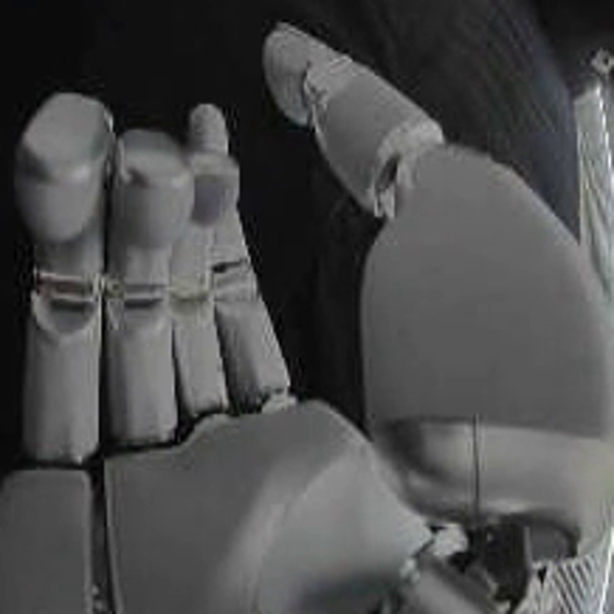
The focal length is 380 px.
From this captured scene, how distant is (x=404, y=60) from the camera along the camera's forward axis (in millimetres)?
1043

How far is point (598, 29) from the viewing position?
2205 mm

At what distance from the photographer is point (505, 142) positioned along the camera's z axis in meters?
1.50

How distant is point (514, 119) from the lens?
5.271 ft
